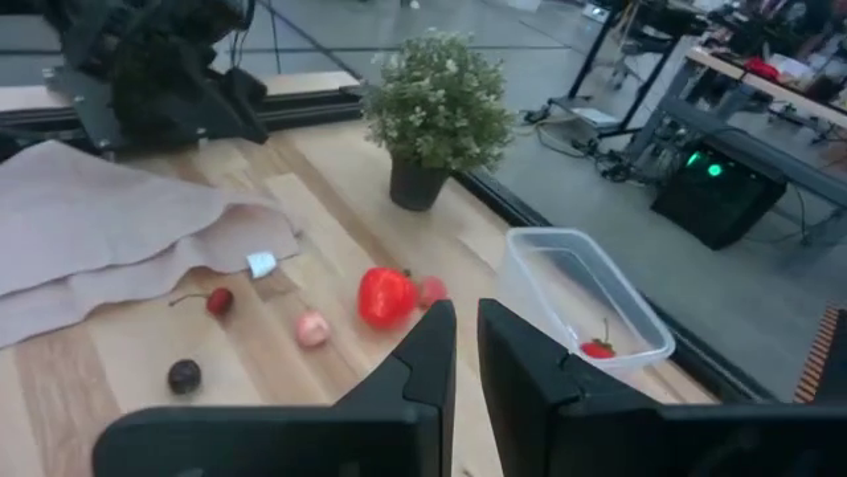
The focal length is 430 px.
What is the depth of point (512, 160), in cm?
282.2
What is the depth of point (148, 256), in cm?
40.7
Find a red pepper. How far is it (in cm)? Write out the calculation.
Pixel: (387, 286)
Opposite edges: (387, 268), (387, 327)
Size in pixels = 327 - 268 = 59 px
True size ~ 5.6 cm
Distance = focal length * true size / size in pixels = 430 * 5.6 / 59 = 40.8 cm
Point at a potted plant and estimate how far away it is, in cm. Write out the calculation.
Pixel: (437, 114)
Opposite edges: (410, 39), (460, 170)
Size in pixels = sqrt((460 - 410)**2 + (170 - 39)**2) = 140 px
True size ~ 15.8 cm
Distance = focal length * true size / size in pixels = 430 * 15.8 / 140 = 48.5 cm
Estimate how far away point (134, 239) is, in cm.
41.7
